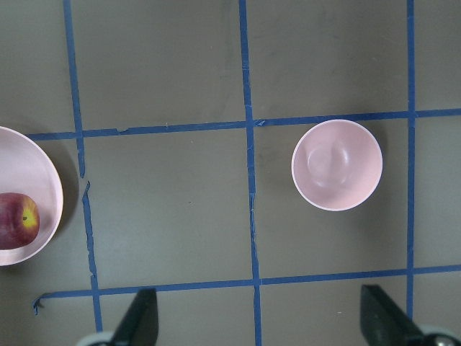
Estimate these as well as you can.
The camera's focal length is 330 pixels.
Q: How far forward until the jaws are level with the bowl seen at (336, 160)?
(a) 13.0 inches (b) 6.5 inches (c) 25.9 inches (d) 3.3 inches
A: a
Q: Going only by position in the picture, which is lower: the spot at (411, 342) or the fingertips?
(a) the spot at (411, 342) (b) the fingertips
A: a
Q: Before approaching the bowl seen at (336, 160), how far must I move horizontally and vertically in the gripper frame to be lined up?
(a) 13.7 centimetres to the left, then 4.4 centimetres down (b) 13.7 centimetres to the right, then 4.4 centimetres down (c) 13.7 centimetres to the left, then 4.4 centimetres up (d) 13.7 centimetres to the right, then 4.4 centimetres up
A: d
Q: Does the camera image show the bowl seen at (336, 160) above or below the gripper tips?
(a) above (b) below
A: a
